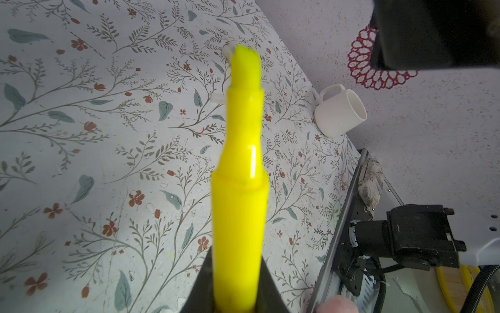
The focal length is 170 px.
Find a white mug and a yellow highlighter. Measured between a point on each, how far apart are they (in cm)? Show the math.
White mug: pixel (339, 112), depth: about 42.1 cm
Yellow highlighter: pixel (240, 183), depth: about 4.7 cm
Gap across the image: about 26.5 cm
Depth gap = 42.1 - 4.7 = 37.4 cm
Total distance = sqrt(gap across the image^2 + depth gap^2) = sqrt(26.5^2 + 37.4^2) = 45.8 cm
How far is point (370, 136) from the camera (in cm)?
56.2
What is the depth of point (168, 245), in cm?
19.8
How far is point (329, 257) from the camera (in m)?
0.32
